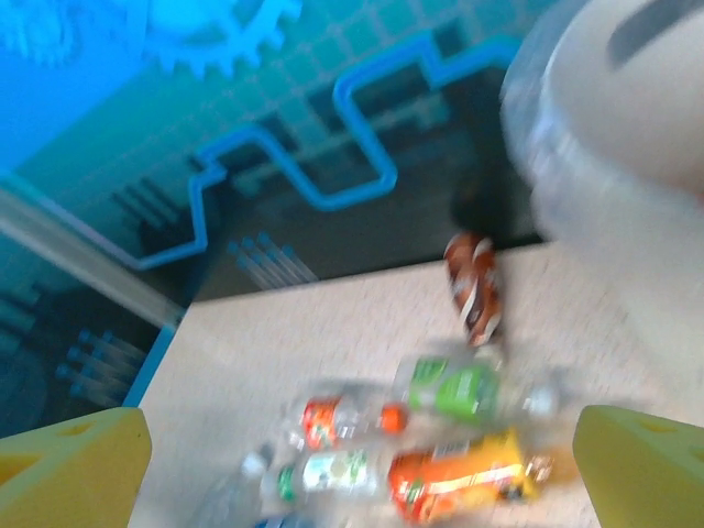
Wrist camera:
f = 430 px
the spot at pixel 183,221 vs the spot at pixel 322,180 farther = the spot at pixel 183,221
less depth (the spot at pixel 270,142 vs the spot at pixel 325,251) = the spot at pixel 270,142
closest to lens, the spot at pixel 631,262 or the spot at pixel 146,446 = the spot at pixel 146,446
est. distance the spot at pixel 183,221 to the spot at pixel 270,142 = 26 centimetres
distance from camera to the spot at pixel 327,351 = 63 centimetres
d(the spot at pixel 327,351, the spot at pixel 146,446) = 54 centimetres
